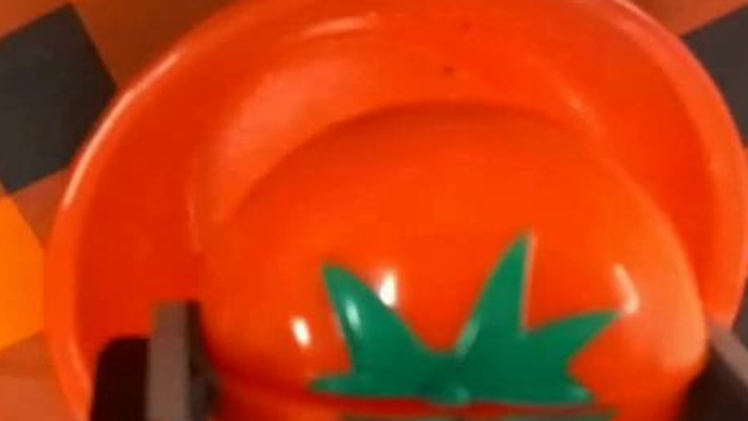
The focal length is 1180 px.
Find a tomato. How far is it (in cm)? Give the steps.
Location: (452, 313)
Edge pixels: (216, 366), (699, 296)
Size in the image = sqrt((699 - 216)**2 + (366 - 296)**2) = 488 px
Actual size ~ 5.9 cm
Distance = focal length * actual size / size in the image = 1180 * 5.9 / 488 = 14.3 cm
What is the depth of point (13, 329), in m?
0.336
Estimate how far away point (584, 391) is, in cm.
13.9
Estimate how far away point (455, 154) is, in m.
0.140
